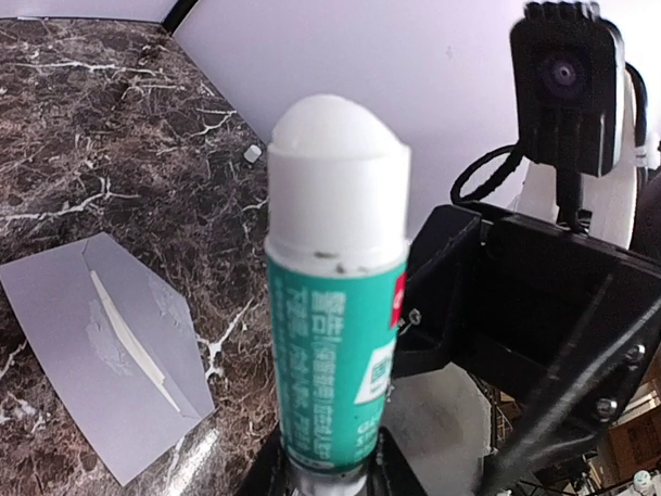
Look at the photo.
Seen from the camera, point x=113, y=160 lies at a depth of 16.1 inches.
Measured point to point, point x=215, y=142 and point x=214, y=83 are 10.9 inches apart.
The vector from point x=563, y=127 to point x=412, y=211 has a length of 26.3 inches.
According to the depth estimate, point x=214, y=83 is 30.5 inches from the camera.
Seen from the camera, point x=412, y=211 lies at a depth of 29.9 inches.
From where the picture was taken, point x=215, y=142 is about 23.6 inches away.
